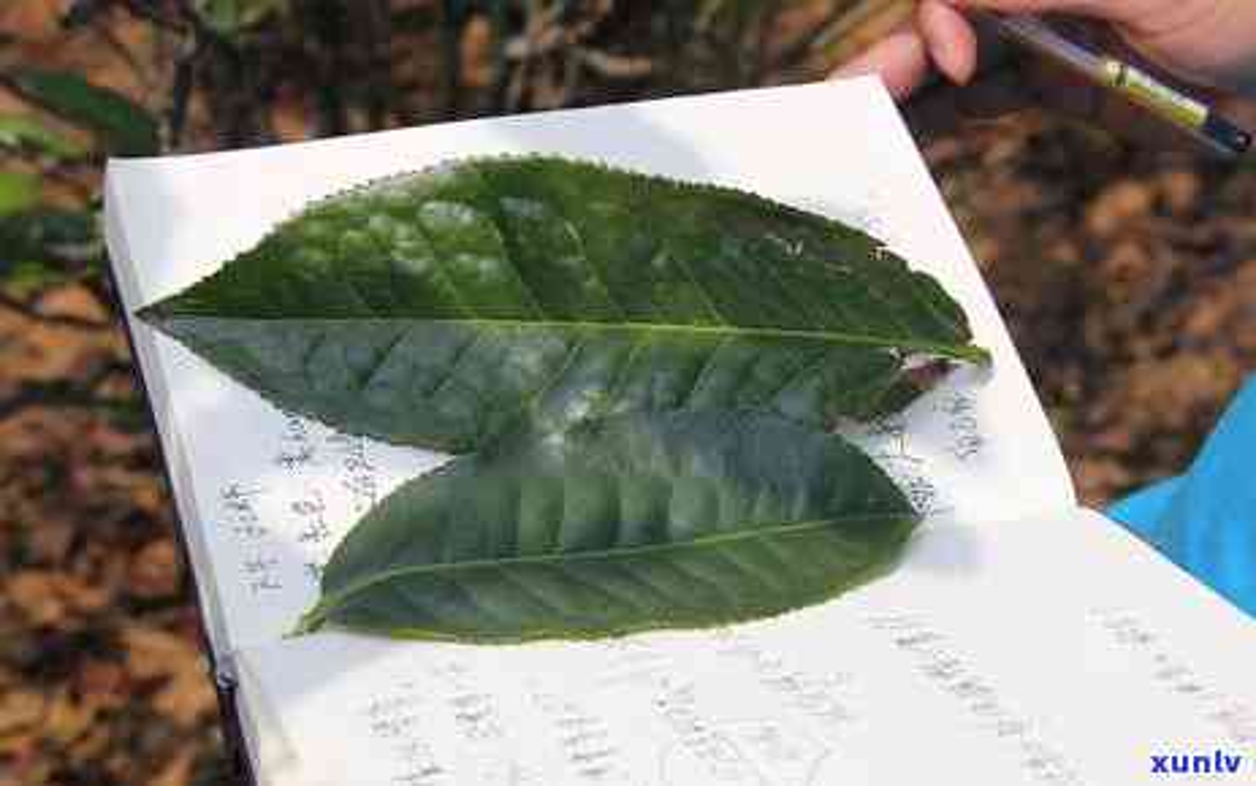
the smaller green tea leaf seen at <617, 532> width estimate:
3.5 centimeters
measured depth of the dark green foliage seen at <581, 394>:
53.2 centimeters
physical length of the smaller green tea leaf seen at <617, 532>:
9.7 centimeters
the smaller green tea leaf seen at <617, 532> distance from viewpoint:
51.7 centimeters
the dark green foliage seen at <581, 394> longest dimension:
14.3 centimeters
